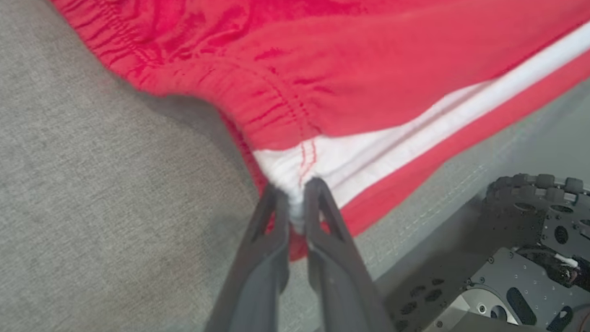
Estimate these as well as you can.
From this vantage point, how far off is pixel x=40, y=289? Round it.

roughly 14 centimeters

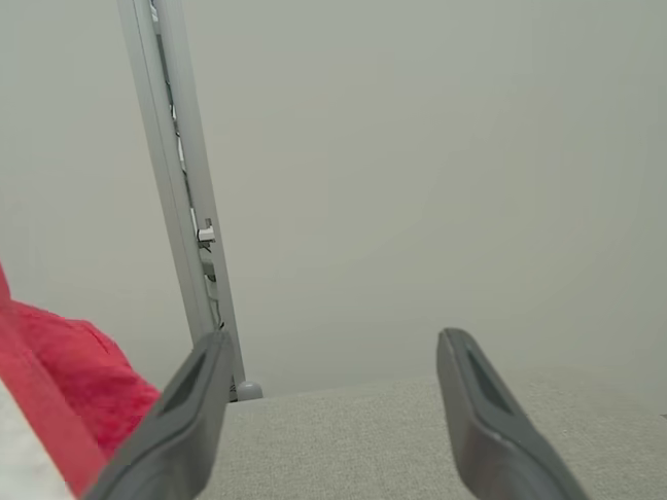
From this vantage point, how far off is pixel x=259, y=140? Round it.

roughly 70 centimeters

